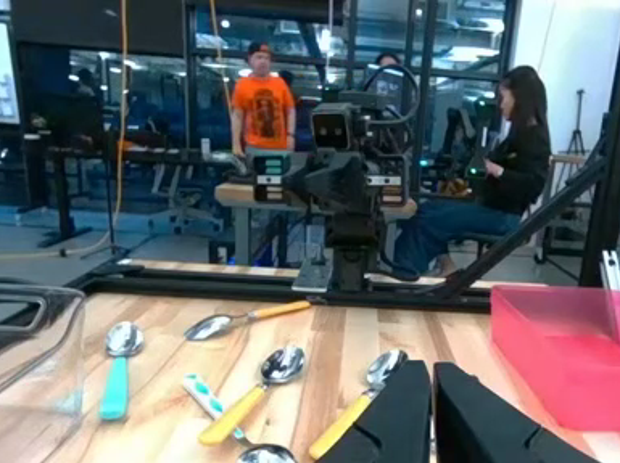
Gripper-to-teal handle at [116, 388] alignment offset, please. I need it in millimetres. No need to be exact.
left 251mm, then down 184mm
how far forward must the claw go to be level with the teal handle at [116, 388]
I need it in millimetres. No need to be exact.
~313mm
